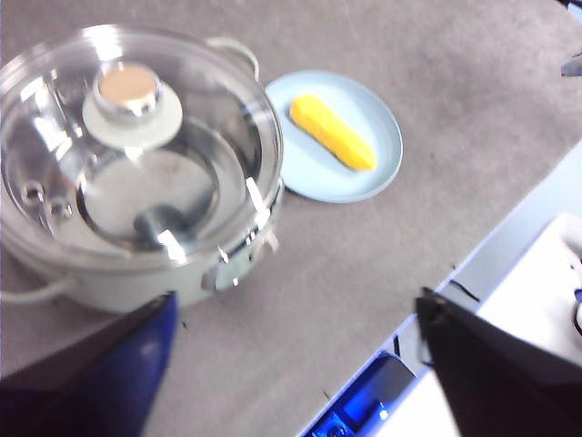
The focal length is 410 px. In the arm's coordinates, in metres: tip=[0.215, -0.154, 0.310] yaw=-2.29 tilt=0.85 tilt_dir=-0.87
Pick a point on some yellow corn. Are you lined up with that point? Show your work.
Yellow corn: at (332, 132)
Going straight down, the gripper lands at: (244, 392)
Offset right in the picture ≈ 0.090 m
Offset up in the picture ≈ 0.298 m
Picture right, in the arm's axes = (cos(yaw), sin(yaw)) = (cos(-2.29), sin(-2.29)) = (-0.659, -0.752)
Picture up, in the arm's axes = (-sin(yaw), cos(yaw)) = (0.752, -0.659)
Move = offset right × picture right + offset up × picture up = 0.090 × (-0.659, -0.752) + 0.298 × (0.752, -0.659) = (0.165, -0.264) m
Target = tip + move = (0.215, -0.154) + (0.165, -0.264) = (0.380, -0.418) m
Distance to move = √(0.165² + (-0.264)²) = 0.311 m
Lined up (within 0.02 m)? 0.311 ≥ 0.02, so no
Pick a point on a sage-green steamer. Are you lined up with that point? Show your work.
Sage-green steamer: at (110, 283)
Going straight down, the gripper lands at: (244, 392)
Offset right in the picture ≈ -0.110 m
Offset up in the picture ≈ 0.063 m
Picture right, in the arm's axes = (cos(yaw), sin(yaw)) = (cos(-2.29), sin(-2.29)) = (-0.659, -0.752)
Picture up, in the arm's axes = (-sin(yaw), cos(yaw)) = (0.752, -0.659)
Move = offset right × picture right + offset up × picture up = -0.110 × (-0.659, -0.752) + 0.063 × (0.752, -0.659) = (0.120, 0.041) m
Target = tip + move = (0.215, -0.154) + (0.120, 0.041) = (0.335, -0.113) m
Distance to move = √(0.120² + 0.041²) = 0.127 m
Lined up (within 0.02 m)? 0.127 ≥ 0.02, so no
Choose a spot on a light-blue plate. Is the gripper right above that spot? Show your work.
Light-blue plate: at (377, 167)
Going straight down, the gripper lands at: (244, 392)
Offset right in the picture ≈ 0.155 m
Offset up in the picture ≈ 0.270 m
Picture right, in the arm's axes = (cos(yaw), sin(yaw)) = (cos(-2.29), sin(-2.29)) = (-0.659, -0.752)
Picture up, in the arm's axes = (-sin(yaw), cos(yaw)) = (0.752, -0.659)
Move = offset right × picture right + offset up × picture up = 0.155 × (-0.659, -0.752) + 0.270 × (0.752, -0.659) = (0.101, -0.294) m
Target = tip + move = (0.215, -0.154) + (0.101, -0.294) = (0.316, -0.448) m
Distance to move = √(0.101² + (-0.294)²) = 0.311 m
Lined up (within 0.02 m)? 0.311 ≥ 0.02, so no
